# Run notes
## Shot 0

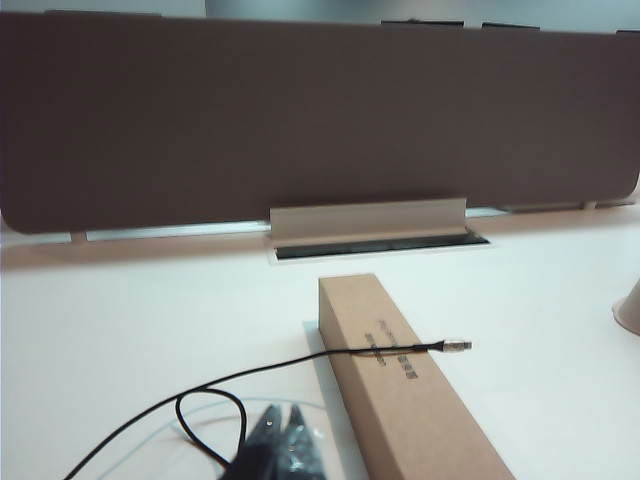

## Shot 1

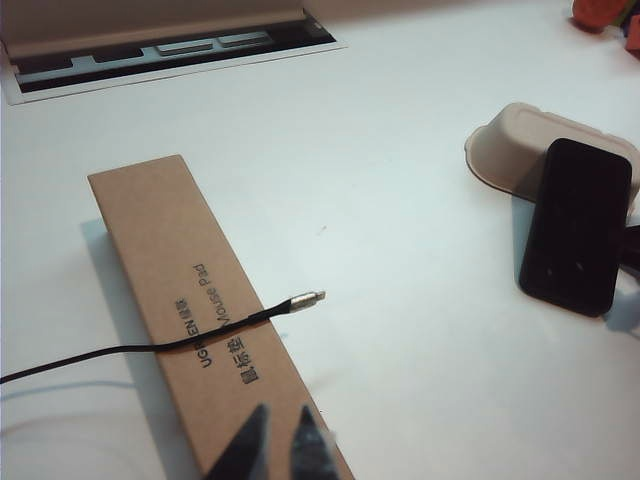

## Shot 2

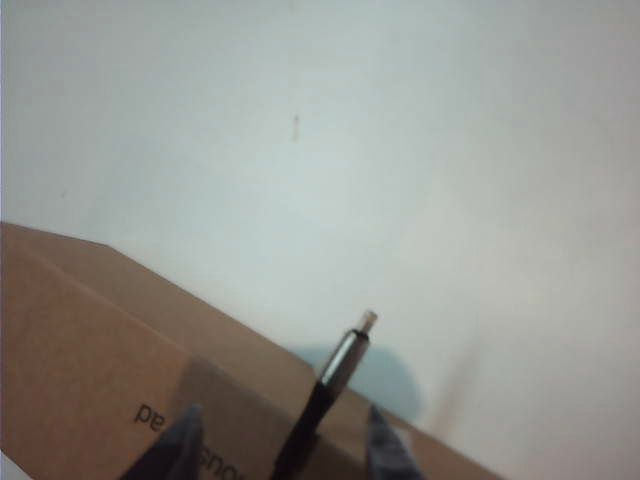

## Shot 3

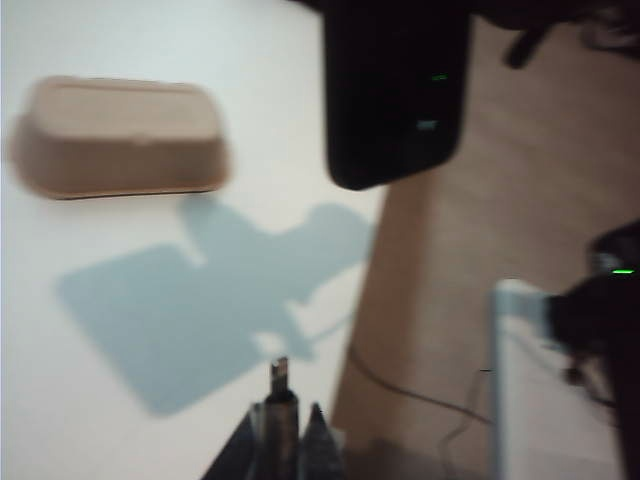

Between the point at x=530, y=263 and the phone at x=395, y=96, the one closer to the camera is the phone at x=395, y=96.
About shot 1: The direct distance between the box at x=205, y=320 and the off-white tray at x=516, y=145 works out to 35.5 cm.
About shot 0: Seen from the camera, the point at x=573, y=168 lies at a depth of 92.0 cm.
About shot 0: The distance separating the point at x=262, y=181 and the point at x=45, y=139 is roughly 32.8 cm.
